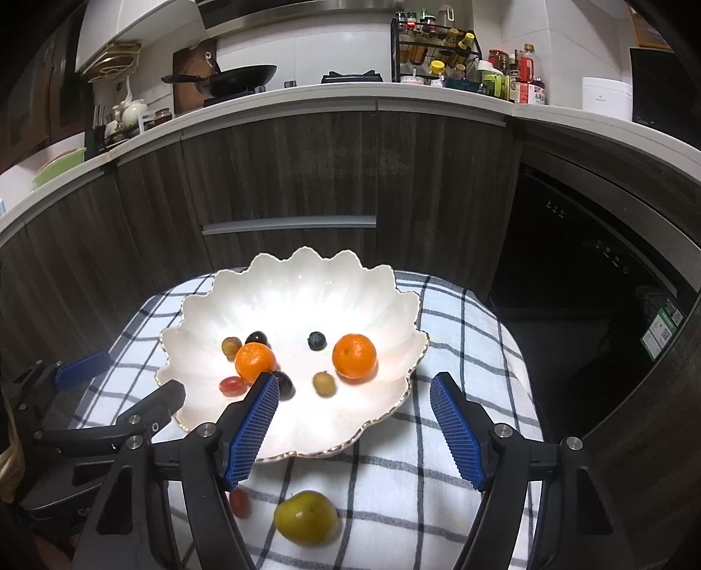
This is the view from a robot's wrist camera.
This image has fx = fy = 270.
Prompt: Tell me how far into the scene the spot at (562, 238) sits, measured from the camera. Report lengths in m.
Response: Depth: 0.433 metres.

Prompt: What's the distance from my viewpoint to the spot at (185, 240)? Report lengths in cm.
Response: It's about 80.9 centimetres away.

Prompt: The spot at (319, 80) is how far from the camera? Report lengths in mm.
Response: The depth is 877 millimetres.

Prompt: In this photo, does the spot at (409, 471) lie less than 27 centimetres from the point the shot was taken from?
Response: yes

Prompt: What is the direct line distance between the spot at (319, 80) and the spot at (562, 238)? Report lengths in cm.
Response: Roughly 111.5 centimetres in a straight line.

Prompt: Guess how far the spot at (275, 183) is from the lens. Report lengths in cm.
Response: Depth: 69.2 centimetres.

